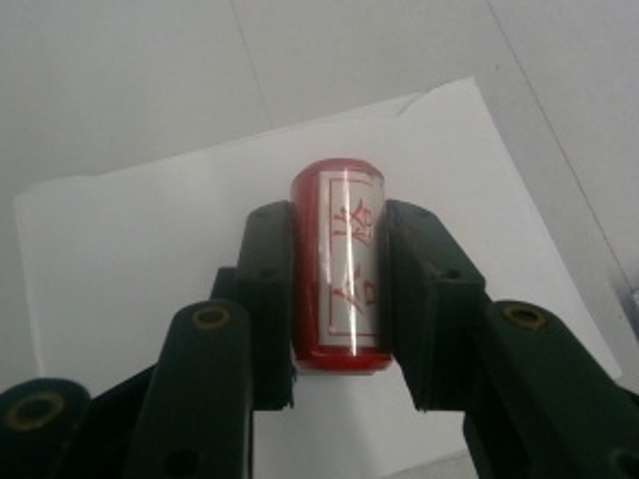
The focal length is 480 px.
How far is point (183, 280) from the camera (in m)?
0.14
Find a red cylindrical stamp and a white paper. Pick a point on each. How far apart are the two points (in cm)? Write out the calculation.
Red cylindrical stamp: pixel (337, 194), depth ≈ 9.7 cm
White paper: pixel (130, 231), depth ≈ 14.3 cm
Difference in the image plane ≈ 5.8 cm
Depth difference = 14.3 − 9.7 = 4.6 cm
Distance = √(difference in the image plane² + depth difference²) = √(5.8² + 4.6²) = 7.4 cm
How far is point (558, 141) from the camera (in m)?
0.16
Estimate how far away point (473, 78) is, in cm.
16.7
